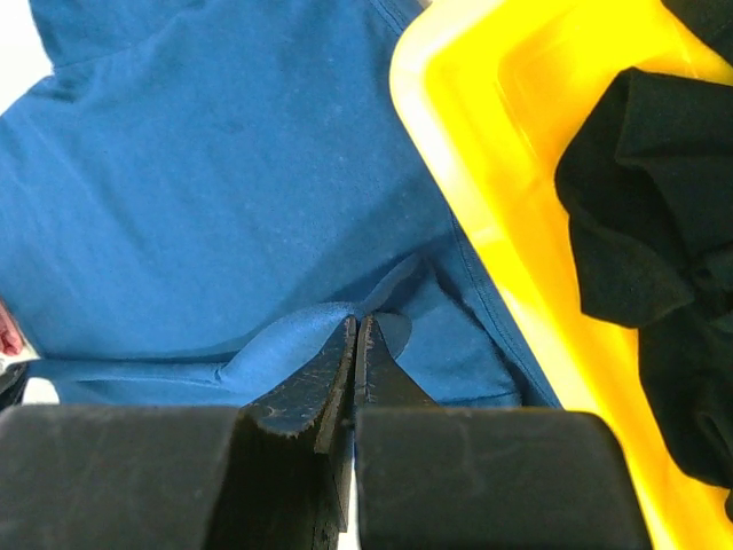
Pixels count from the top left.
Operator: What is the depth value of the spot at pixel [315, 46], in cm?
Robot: Approximately 20.6 cm
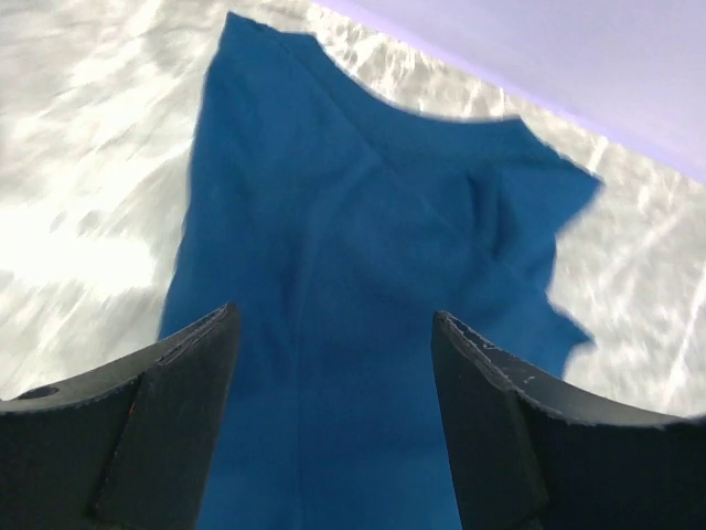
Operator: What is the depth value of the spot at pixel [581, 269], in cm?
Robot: Approximately 29.4 cm
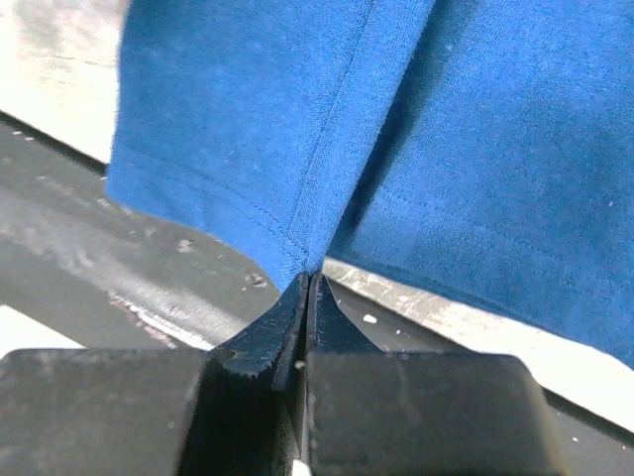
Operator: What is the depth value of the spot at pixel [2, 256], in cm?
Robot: Approximately 21.7 cm
